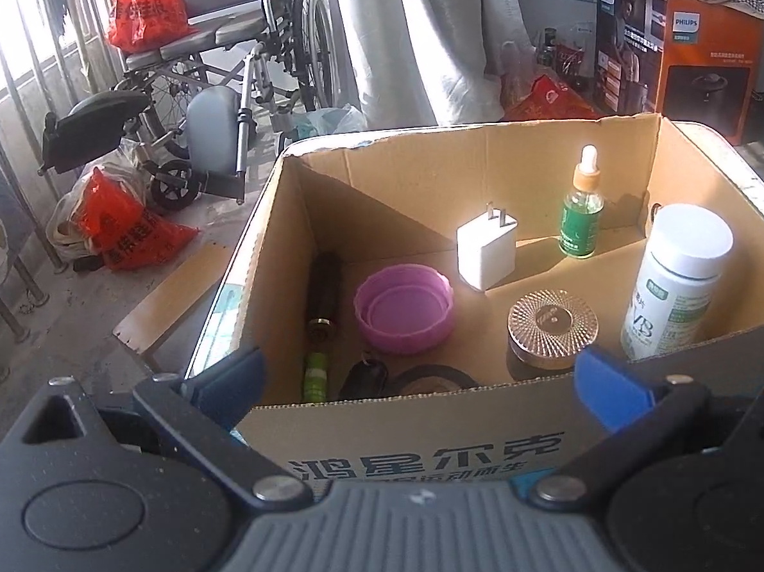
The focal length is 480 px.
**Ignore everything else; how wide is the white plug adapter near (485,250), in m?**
0.049 m

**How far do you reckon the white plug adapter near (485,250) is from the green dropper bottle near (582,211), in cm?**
8.8 cm

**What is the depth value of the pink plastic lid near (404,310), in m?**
0.373 m

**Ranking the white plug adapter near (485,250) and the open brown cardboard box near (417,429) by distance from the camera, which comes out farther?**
the white plug adapter

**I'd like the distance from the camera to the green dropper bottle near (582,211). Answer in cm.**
38.0 cm

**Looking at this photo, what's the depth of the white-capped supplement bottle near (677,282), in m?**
0.257 m

